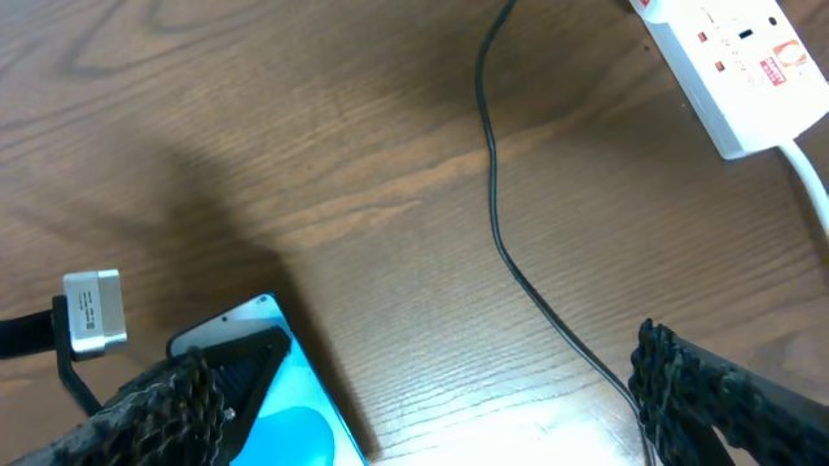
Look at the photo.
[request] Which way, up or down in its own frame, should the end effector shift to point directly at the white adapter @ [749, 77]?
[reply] Go up.
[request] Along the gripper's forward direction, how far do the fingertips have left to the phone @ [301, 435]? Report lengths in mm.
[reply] 148 mm or so.
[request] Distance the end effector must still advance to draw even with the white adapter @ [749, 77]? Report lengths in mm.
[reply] Still 206 mm.
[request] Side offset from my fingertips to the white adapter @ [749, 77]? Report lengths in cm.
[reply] Estimate: 21 cm to the right.
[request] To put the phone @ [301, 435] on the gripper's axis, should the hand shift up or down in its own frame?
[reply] Shift down.
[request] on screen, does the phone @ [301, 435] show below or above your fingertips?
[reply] The phone @ [301, 435] appears below the fingertips in the picture.
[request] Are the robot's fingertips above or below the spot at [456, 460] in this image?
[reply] The robot's fingertips appear above the spot at [456, 460] in the image.
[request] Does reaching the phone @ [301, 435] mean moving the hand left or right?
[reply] Left, as far as I can tell.
